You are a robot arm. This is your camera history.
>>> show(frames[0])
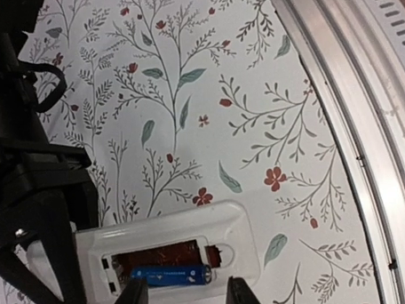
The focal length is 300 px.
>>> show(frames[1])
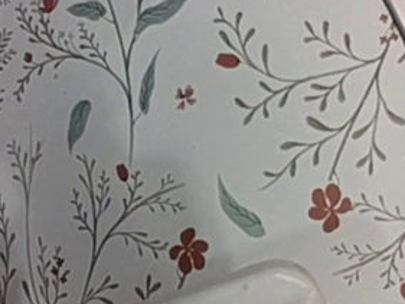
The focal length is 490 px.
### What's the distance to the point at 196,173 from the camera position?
217mm

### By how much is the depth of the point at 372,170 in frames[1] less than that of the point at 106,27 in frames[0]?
127mm

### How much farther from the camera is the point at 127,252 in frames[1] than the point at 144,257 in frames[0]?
67mm

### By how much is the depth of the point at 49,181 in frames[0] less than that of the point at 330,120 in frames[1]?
71mm

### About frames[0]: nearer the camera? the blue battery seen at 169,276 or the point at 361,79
The blue battery seen at 169,276

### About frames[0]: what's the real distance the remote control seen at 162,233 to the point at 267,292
133mm

